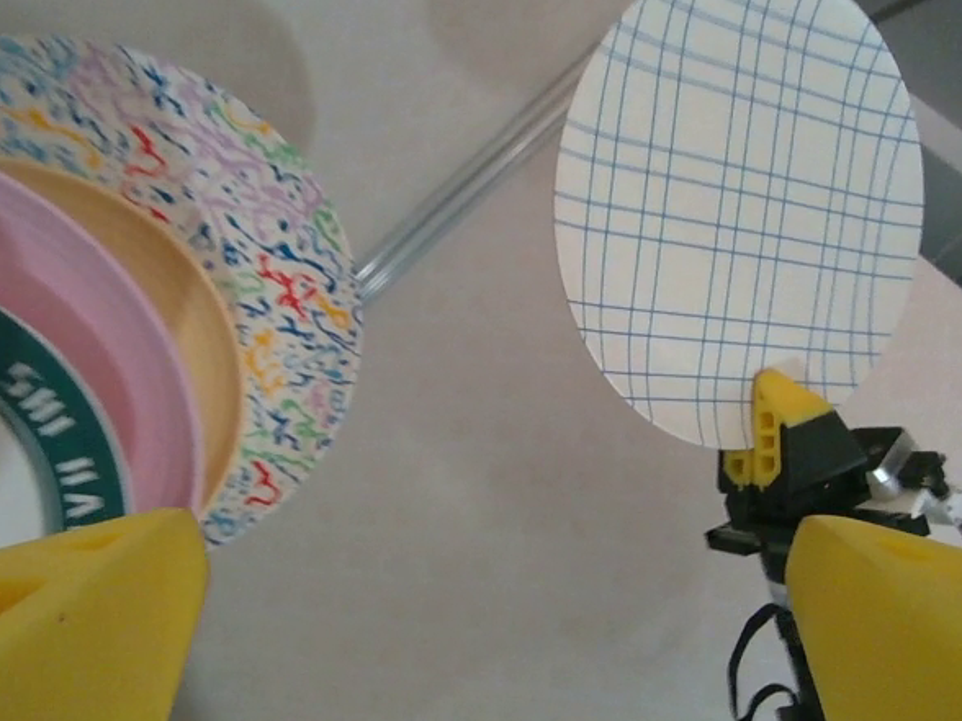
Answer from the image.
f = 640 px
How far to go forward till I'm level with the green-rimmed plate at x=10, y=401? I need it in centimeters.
9.8 centimeters

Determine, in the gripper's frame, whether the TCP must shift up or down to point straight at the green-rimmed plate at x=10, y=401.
Down

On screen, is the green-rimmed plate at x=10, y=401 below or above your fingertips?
Above

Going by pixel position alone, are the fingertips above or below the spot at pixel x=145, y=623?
Above

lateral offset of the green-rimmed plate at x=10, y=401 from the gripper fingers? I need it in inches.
Left: 6.2 inches

